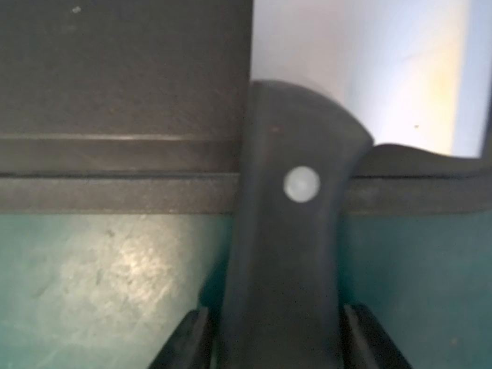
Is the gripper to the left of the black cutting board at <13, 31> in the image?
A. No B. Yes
A
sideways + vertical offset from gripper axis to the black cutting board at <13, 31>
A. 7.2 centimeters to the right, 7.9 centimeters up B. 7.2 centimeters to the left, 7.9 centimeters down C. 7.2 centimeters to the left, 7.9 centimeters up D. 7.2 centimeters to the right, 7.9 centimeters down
C
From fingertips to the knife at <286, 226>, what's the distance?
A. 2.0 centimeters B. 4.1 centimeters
B
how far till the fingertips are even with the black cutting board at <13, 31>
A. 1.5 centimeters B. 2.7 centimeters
B
